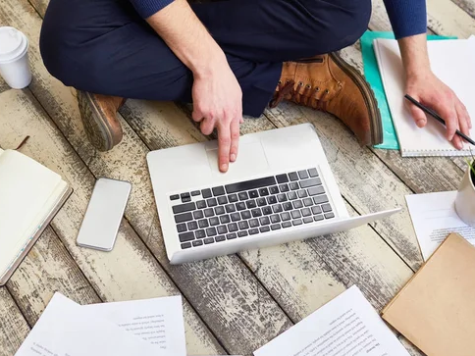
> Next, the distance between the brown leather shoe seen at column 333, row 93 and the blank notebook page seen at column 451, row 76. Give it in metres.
0.262 metres
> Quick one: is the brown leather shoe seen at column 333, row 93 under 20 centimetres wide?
yes
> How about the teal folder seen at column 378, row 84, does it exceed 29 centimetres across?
no
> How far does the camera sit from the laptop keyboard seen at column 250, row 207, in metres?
1.333 metres
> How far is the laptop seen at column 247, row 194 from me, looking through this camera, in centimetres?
134.2 centimetres
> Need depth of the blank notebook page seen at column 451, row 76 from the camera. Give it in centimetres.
149.4 centimetres
